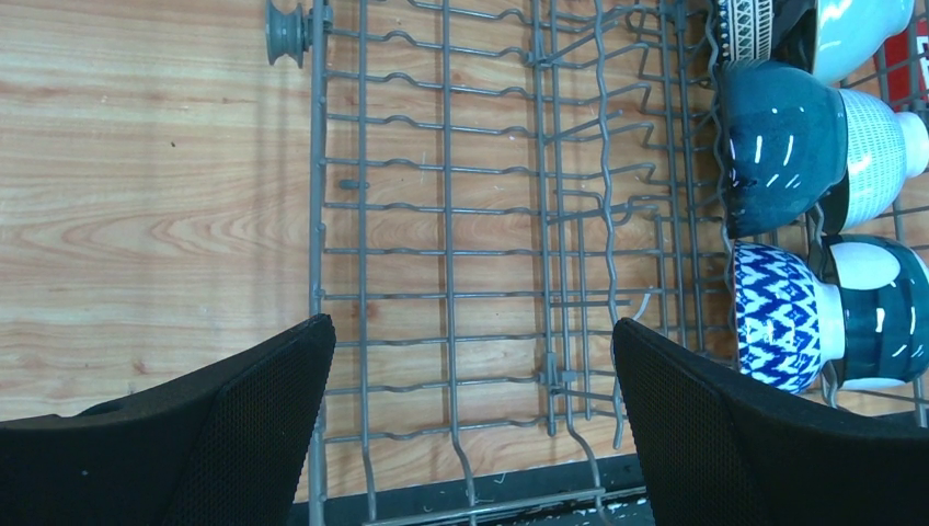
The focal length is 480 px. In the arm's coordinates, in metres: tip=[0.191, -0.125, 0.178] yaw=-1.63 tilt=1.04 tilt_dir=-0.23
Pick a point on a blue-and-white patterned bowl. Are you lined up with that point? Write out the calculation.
Blue-and-white patterned bowl: pixel (788, 306)
Where the gripper would land, going straight down: (399, 329)
Gap right in the image ≈ 0.219 m
Gap up in the image ≈ 0.018 m
Image right, in the arm's axes = (cos(yaw), sin(yaw)) = (cos(-1.63), sin(-1.63)) = (-0.059, -0.998)
Image up, in the arm's axes = (-sin(yaw), cos(yaw)) = (0.998, -0.059)
Move = gap right × image right + gap up × image up = 0.219 × (-0.059, -0.998) + 0.018 × (0.998, -0.059) = (0.005, -0.220) m
Target = tip + move = (0.191, -0.125) + (0.005, -0.220) = (0.196, -0.345) m
Distance to move = √(0.005² + (-0.220)²) = 0.220 m
Lined up (within 0.02 m)? 0.220 ≥ 0.02, so no
